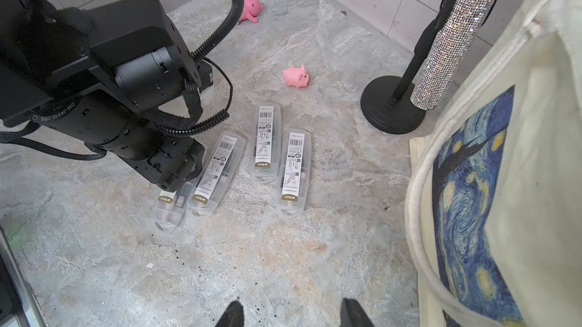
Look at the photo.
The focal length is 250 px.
Question: Identify the one nearer the gripper fingertips: the black stand at <391, 113> or the canvas bag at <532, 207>.
Answer: canvas bag

